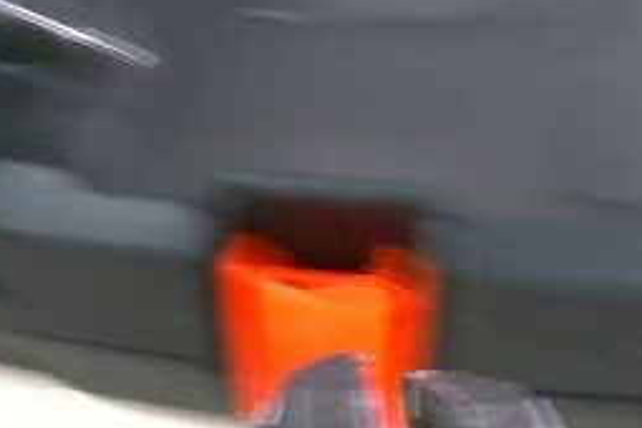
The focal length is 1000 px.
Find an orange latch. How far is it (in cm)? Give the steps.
Position in the image: (288, 318)
Edges: (221, 324), (431, 345)
Apparent size = √((431 - 221)² + (345 - 324)²) = 211 px
Actual size ≈ 3.8 cm
Distance = focal length × actual size / apparent size = 1000 × 3.8 / 211 = 18.0 cm
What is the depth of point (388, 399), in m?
0.177
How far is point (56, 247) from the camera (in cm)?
17.7
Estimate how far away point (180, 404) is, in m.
0.206
